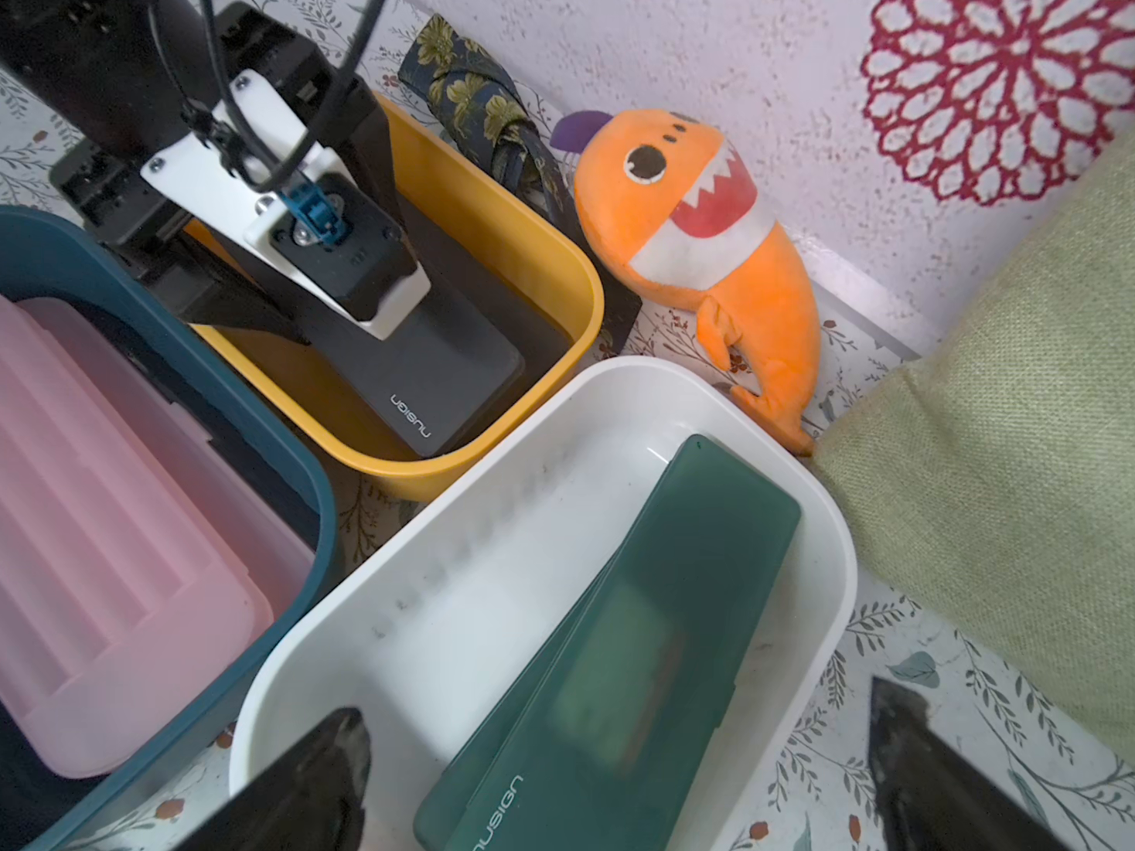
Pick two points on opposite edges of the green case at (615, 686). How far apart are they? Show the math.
Real size ≈ 7.0 cm
Edge pixels: (557, 654), (709, 738)
Size in pixels = √((709 - 557)² + (738 - 654)²) = 174 px
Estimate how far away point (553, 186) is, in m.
0.34
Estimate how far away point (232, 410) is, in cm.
23.1
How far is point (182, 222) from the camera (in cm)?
18.0
